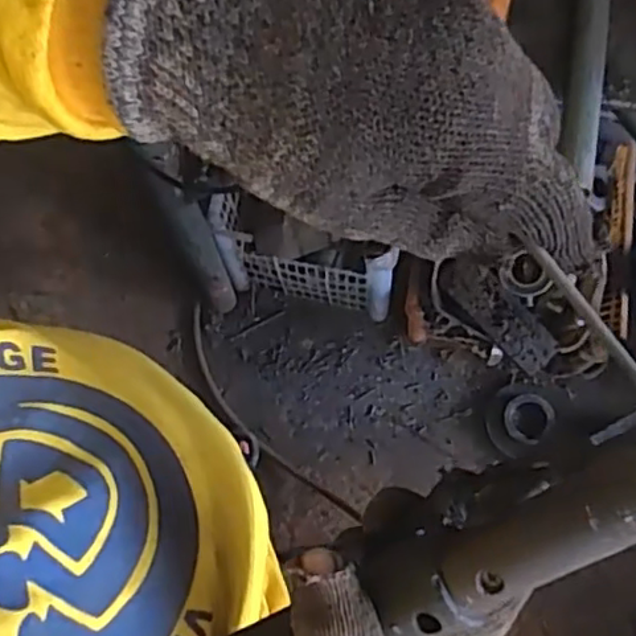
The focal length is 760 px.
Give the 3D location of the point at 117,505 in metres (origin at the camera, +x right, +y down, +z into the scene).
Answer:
(-0.078, 0.073, 0.295)

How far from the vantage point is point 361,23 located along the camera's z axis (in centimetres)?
20.5

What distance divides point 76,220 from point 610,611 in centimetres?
119.0

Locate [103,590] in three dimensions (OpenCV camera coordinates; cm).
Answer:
(-7.8, 10.0, 28.0)

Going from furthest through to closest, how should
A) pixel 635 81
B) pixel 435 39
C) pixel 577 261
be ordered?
pixel 635 81, pixel 577 261, pixel 435 39

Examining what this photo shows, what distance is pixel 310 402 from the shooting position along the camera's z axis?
1344 millimetres

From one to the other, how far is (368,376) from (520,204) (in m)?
1.133

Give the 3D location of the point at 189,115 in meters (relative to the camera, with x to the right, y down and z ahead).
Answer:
(-0.037, -0.058, 0.218)

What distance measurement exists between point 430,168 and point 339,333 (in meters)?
1.154

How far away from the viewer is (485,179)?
0.215 meters

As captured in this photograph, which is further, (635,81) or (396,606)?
(635,81)

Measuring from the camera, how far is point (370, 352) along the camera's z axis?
1353 mm

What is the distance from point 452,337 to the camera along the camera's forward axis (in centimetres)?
133.0

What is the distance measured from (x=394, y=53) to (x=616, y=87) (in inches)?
14.37

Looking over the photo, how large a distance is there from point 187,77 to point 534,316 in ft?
3.445

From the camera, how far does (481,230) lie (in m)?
0.246

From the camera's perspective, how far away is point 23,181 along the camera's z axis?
1.454m

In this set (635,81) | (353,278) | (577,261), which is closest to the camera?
(577,261)

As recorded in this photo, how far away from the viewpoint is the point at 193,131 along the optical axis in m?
0.223

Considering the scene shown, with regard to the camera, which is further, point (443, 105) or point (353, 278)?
point (353, 278)

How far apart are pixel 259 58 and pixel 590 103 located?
342mm

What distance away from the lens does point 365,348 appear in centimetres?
135.6

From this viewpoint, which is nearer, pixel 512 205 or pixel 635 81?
pixel 512 205
